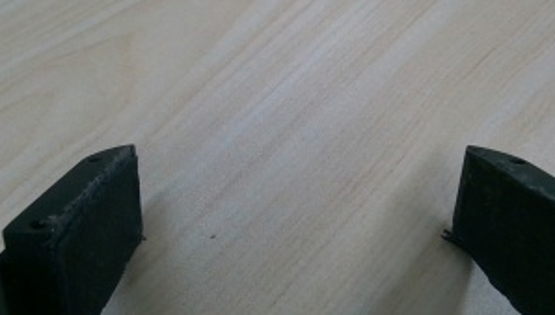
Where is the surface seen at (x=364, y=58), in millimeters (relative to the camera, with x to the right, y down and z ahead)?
(29, -33, 135)

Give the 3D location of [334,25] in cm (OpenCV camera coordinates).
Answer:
(2.0, -4.6, 14.1)

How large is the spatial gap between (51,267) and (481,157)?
0.077 meters

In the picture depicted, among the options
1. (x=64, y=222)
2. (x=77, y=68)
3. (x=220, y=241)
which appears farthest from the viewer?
(x=77, y=68)

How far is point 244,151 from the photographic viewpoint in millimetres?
120

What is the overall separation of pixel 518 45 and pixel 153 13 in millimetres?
128

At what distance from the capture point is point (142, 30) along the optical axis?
13.6 centimetres

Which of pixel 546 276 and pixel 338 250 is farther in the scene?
pixel 338 250

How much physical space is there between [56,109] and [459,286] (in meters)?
0.126

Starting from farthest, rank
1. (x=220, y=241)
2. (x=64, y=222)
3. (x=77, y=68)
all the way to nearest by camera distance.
(x=77, y=68), (x=220, y=241), (x=64, y=222)

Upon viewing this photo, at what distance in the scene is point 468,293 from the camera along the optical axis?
0.106m

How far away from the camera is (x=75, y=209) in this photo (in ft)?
0.222

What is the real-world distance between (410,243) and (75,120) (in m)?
0.104

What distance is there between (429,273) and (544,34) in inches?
3.85

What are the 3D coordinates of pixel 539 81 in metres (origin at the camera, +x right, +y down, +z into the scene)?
(0.086, -0.025, 0.135)

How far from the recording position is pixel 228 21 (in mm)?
140

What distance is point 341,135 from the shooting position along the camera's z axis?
0.123m

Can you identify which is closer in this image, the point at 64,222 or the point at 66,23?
the point at 64,222

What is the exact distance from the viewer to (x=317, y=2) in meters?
0.145

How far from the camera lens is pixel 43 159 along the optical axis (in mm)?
116

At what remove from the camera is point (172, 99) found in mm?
126

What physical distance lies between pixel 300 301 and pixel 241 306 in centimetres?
1.5

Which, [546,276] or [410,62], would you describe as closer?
[546,276]
